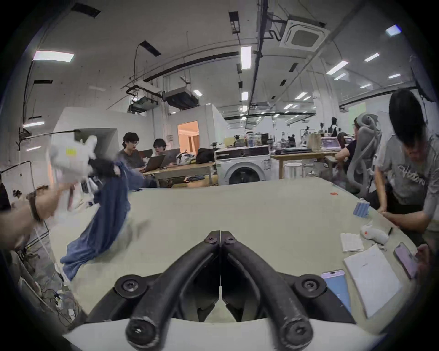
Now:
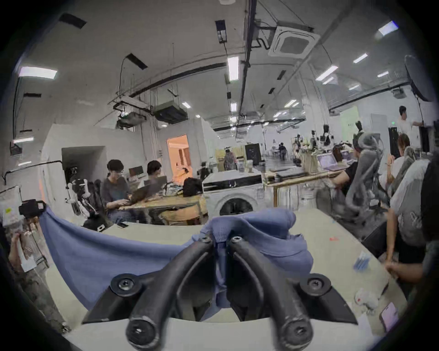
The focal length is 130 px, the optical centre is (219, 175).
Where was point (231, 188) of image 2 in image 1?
[240, 157]
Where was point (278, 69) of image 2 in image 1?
[289, 61]
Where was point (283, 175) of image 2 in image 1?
[289, 150]
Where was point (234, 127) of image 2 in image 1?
[244, 117]
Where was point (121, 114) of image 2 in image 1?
[133, 99]
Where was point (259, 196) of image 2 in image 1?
[266, 166]
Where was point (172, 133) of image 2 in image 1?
[183, 118]
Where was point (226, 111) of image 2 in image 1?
[237, 100]
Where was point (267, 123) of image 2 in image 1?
[277, 115]
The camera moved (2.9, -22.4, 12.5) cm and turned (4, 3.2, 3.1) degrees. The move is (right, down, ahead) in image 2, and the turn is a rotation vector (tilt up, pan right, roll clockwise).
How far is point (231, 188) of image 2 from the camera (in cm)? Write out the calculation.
Same point in image 1: (240, 157)
Lens distortion: small
With the camera's turn undone = (240, 157) rotated by (-4, -3.2, -3.1) degrees = (232, 165)
Disparity in y = 165 - 188 = -23 px
Pixels from centre = 165 - 175 = -10 px
Depth = (focal length × move down - pixels from centre × move ahead) / disparity = (130 × (-22.4) - (-10) × 12.5) / (-23) = (-2912 - (-125)) / (-23) = -2787 / (-23) = 121.2 cm
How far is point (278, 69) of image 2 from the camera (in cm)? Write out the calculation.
Same point in image 1: (289, 61)
Lens distortion: too large to triangulate
Estimated depth ≈ 475.9 cm
